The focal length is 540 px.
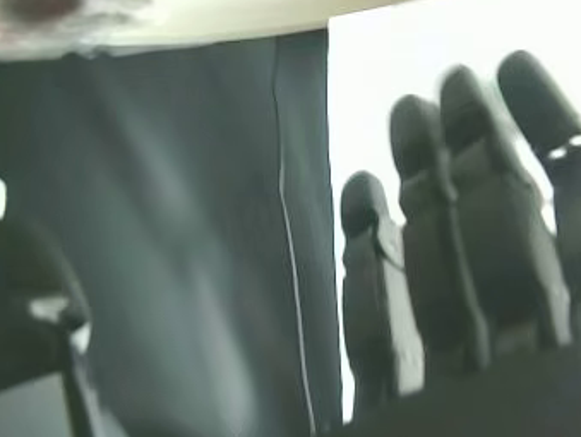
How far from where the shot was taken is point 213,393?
677mm

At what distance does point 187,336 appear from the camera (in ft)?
2.195

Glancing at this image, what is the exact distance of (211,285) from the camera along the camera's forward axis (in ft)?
2.222

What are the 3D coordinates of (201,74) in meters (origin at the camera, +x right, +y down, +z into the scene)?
(-0.109, -0.179, 0.680)

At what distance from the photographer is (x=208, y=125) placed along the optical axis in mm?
681

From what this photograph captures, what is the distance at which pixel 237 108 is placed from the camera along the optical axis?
2.265 feet

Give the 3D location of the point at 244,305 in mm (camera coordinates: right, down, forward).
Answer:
(-54, 106, 687)

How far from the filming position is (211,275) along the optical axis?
67.7 cm

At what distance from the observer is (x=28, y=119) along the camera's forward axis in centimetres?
62.9

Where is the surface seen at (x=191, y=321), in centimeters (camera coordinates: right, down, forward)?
(-11.5, 12.0, 67.0)

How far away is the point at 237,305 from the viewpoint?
685 millimetres

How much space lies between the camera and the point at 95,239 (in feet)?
2.118
